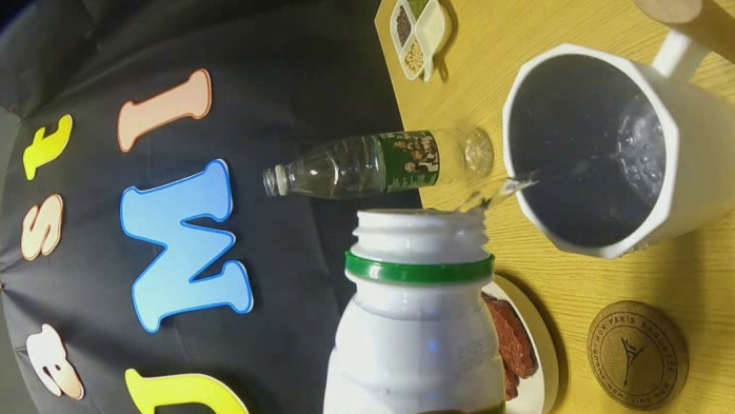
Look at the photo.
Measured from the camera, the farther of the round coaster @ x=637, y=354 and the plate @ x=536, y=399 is the plate.
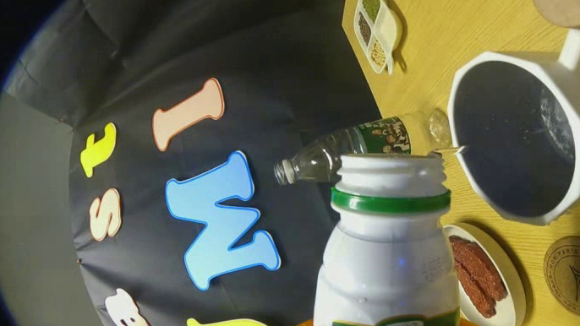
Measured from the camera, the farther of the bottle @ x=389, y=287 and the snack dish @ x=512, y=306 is the snack dish.
